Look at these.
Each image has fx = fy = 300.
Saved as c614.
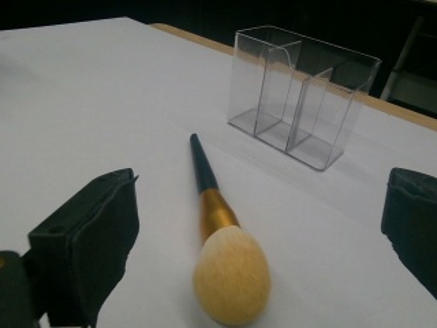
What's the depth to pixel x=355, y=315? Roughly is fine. Around 18 cm.
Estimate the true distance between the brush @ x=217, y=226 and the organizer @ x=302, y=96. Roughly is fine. 14 cm or so.
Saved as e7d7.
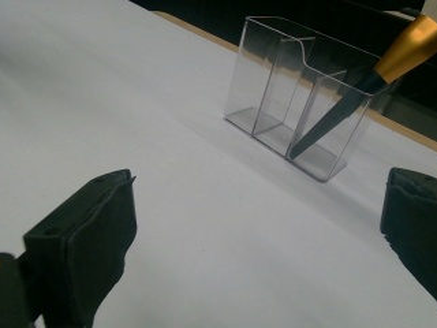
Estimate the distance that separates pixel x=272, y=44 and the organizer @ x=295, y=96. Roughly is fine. Somewhere around 5 cm.
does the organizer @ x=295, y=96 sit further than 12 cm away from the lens yes
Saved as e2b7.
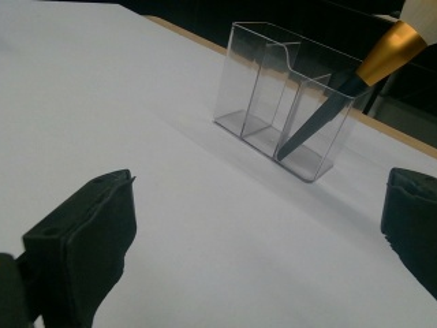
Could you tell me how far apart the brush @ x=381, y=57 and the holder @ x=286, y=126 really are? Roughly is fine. approx 9 cm
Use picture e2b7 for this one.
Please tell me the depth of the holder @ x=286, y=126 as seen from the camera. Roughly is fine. The depth is 26 cm.
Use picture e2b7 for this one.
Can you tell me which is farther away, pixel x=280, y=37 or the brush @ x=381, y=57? Pixel x=280, y=37 is deeper.
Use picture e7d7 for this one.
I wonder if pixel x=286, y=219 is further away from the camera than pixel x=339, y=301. yes
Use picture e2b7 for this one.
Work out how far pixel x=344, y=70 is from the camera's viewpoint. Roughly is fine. I'd estimate 26 cm.
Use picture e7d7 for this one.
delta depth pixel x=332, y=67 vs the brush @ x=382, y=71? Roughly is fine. It's 5 cm farther away.
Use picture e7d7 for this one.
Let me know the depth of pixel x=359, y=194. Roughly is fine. Around 26 cm.
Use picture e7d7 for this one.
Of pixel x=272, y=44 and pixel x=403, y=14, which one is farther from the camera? Pixel x=403, y=14 is deeper.
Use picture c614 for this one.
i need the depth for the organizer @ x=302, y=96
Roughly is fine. The depth is 26 cm.
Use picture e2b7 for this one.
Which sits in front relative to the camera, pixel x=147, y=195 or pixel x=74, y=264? Pixel x=74, y=264 is the nearer one.
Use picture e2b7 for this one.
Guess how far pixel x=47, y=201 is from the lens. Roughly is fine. Roughly 19 cm from the viewpoint.
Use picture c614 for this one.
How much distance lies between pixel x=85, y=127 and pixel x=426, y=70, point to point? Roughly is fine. Around 165 cm, point to point.
